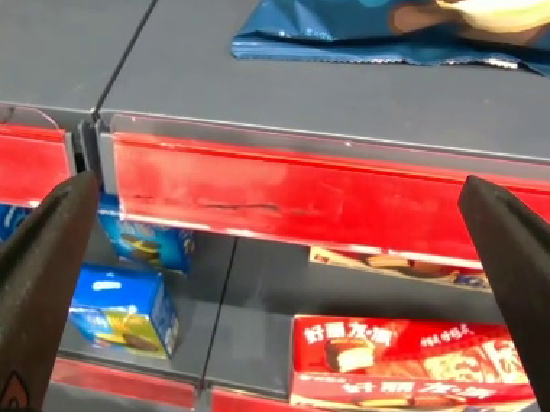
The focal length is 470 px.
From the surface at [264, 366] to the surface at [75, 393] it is twenty-seven centimetres.
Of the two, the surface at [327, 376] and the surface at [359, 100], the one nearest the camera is the surface at [359, 100].
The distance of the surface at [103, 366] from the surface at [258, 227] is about forty-two centimetres.
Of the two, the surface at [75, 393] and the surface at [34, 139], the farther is the surface at [75, 393].
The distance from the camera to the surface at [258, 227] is twenty-one centimetres.
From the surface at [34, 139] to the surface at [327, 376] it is thirty-five centimetres.
